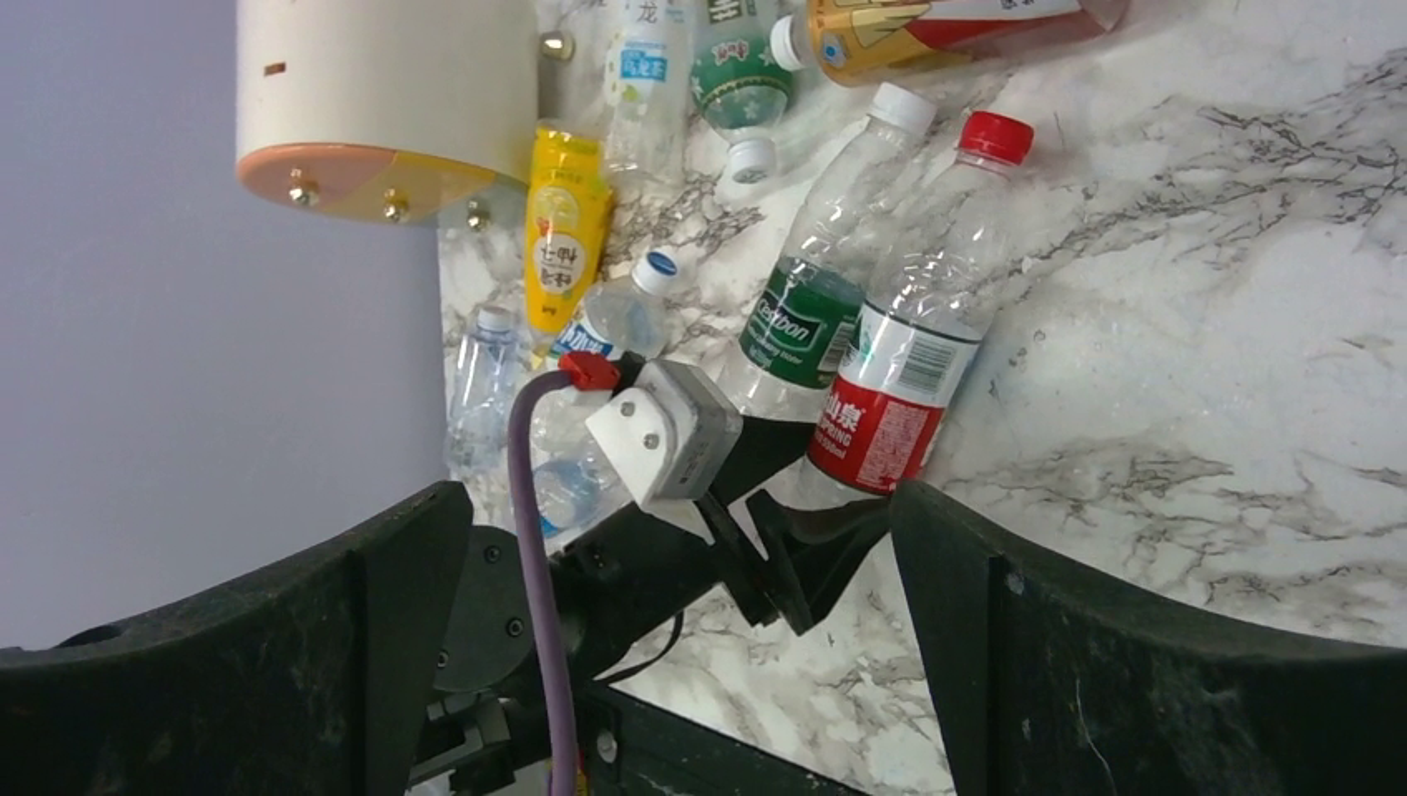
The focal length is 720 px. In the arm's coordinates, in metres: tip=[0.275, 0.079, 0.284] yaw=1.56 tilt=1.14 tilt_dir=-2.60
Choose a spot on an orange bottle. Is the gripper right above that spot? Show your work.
Orange bottle: pixel (871, 40)
Where the gripper would land: (1132, 440)
Error right in the picture: about -0.095 m
Error up in the picture: about 0.201 m
Picture right, in the arm's axes = (cos(yaw), sin(yaw)) = (cos(1.56), sin(1.56)) = (0.011, 1.000)
Picture up, in the arm's axes = (-sin(yaw), cos(yaw)) = (-1.000, 0.011)
Move = error right * picture right + error up * picture up = -0.095 * (0.011, 1.000) + 0.201 * (-1.000, 0.011) = (-0.202, -0.093) m
Goal = tip + move = (0.275, 0.079) + (-0.202, -0.093) = (0.073, -0.014) m
Length of the move = sqrt((-0.202)^2 + (-0.093)^2) = 0.222 m
Lined up (within 0.02 m)? 0.222 >= 0.02, so no
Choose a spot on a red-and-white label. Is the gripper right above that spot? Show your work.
Red-and-white label: pixel (906, 360)
Where the gripper would land: (1132, 440)
Error right in the picture: about -0.082 m
Error up in the picture: about 0.039 m
Picture right, in the arm's axes = (cos(yaw), sin(yaw)) = (cos(1.56), sin(1.56)) = (0.011, 1.000)
Picture up, in the arm's axes = (-sin(yaw), cos(yaw)) = (-1.000, 0.011)
Move = error right * picture right + error up * picture up = -0.082 * (0.011, 1.000) + 0.039 * (-1.000, 0.011) = (-0.040, -0.082) m
Goal = tip + move = (0.275, 0.079) + (-0.040, -0.082) = (0.235, -0.003) m
Length of the move = sqrt((-0.040)^2 + (-0.082)^2) = 0.091 m
Lined up (within 0.02 m)? 0.091 >= 0.02, so no
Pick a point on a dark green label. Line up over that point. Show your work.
Dark green label: pixel (798, 330)
Where the gripper would land: (1132, 440)
Error right in the picture: about -0.147 m
Error up in the picture: about 0.059 m
Picture right, in the arm's axes = (cos(yaw), sin(yaw)) = (cos(1.56), sin(1.56)) = (0.011, 1.000)
Picture up, in the arm's axes = (-sin(yaw), cos(yaw)) = (-1.000, 0.011)
Move = error right * picture right + error up * picture up = -0.147 * (0.011, 1.000) + 0.059 * (-1.000, 0.011) = (-0.061, -0.146) m
Goal = tip + move = (0.275, 0.079) + (-0.061, -0.146) = (0.214, -0.067) m
Length of the move = sqrt((-0.061)^2 + (-0.146)^2) = 0.158 m
Lined up already (within 0.02 m)? 0.158 >= 0.02, so no
